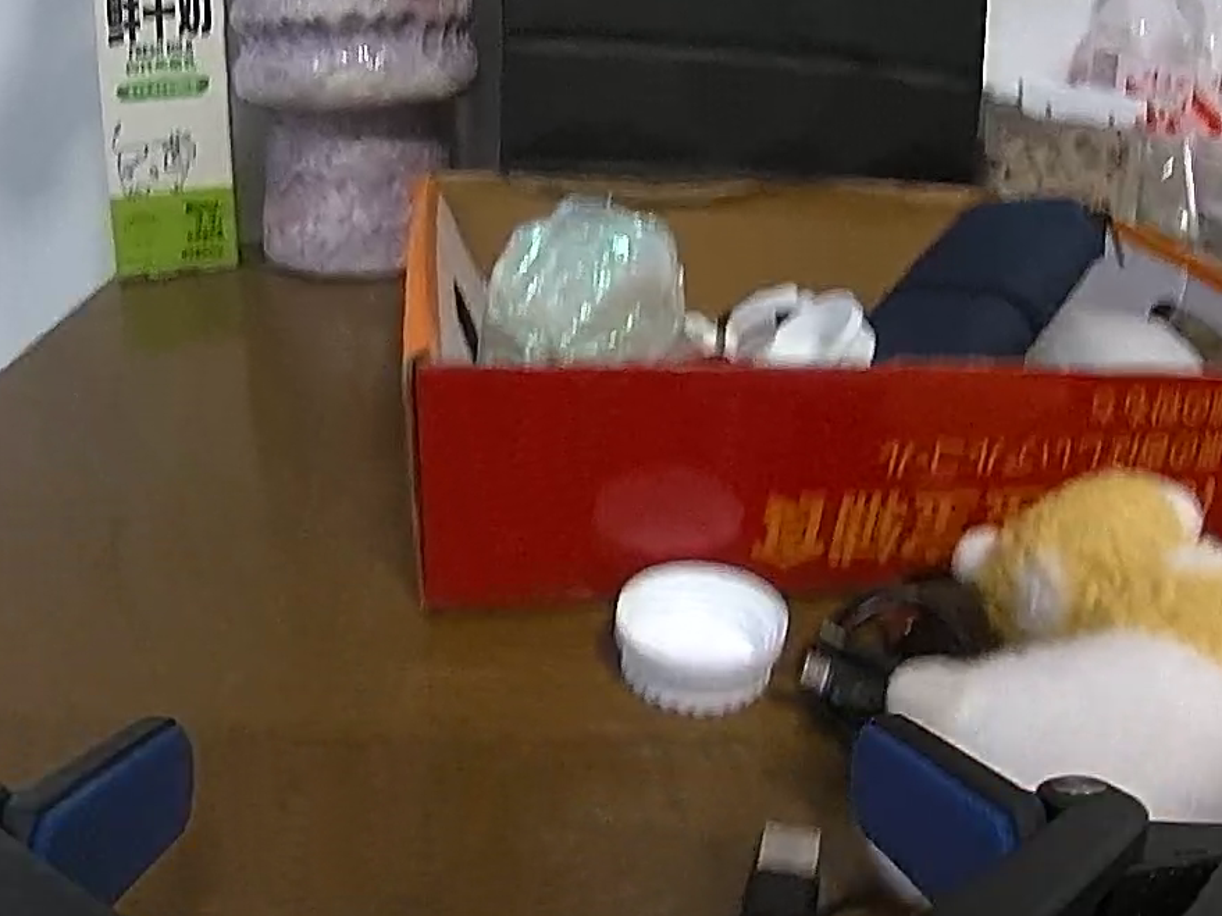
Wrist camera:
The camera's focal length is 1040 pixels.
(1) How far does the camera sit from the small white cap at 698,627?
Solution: 24.5 cm
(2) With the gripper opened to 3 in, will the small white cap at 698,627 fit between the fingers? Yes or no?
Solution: yes
